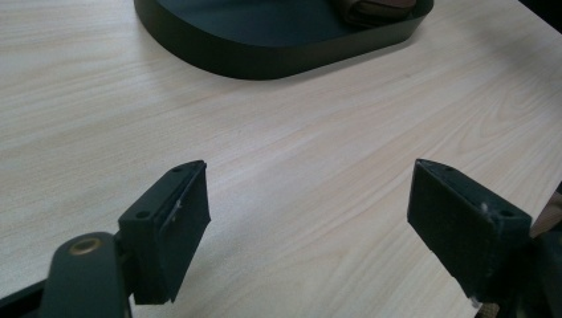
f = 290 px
Which sits closer to the camera, pixel column 428, row 100 or the tray near column 265, row 56, in this frame? the tray near column 265, row 56
Out of pixel column 499, row 247 and pixel column 505, row 102, which one is the farther away? pixel column 505, row 102
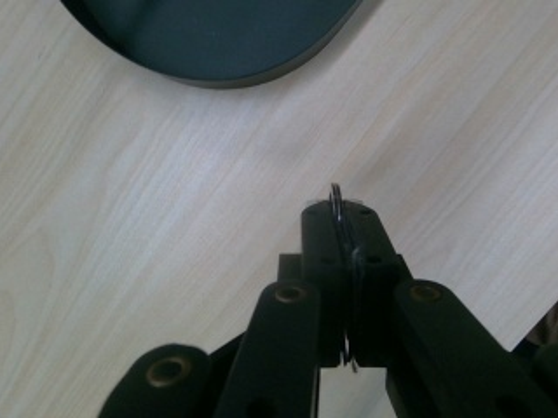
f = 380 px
Which sits closer to the camera, pixel column 550, row 37 or pixel column 129, row 352, in this frame? pixel column 550, row 37
Out of pixel column 117, row 67 and pixel column 269, row 303, which one is the farther away? pixel column 117, row 67
